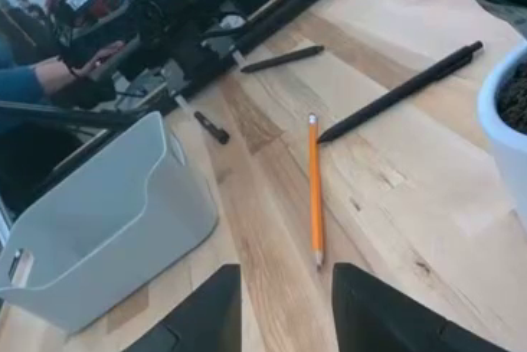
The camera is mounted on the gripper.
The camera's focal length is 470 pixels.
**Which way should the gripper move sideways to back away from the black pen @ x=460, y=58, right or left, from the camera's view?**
left

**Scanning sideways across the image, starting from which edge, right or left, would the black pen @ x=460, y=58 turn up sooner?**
right

